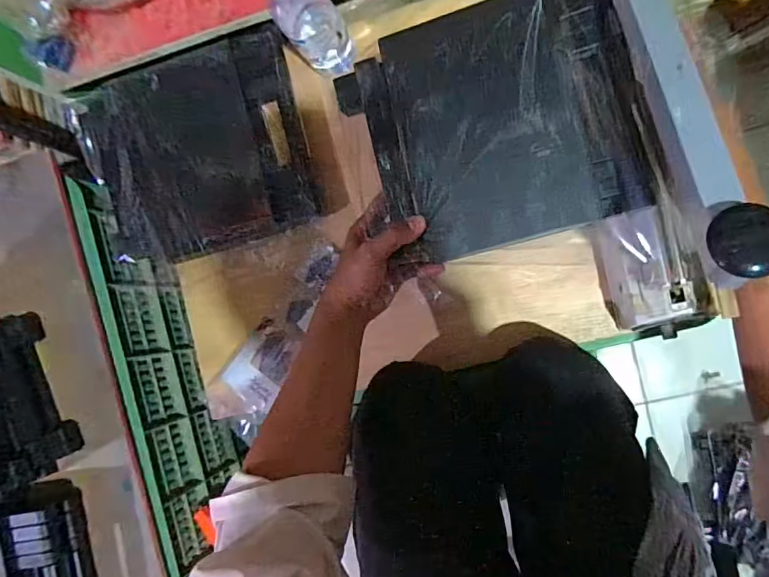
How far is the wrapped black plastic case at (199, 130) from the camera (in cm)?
52.3
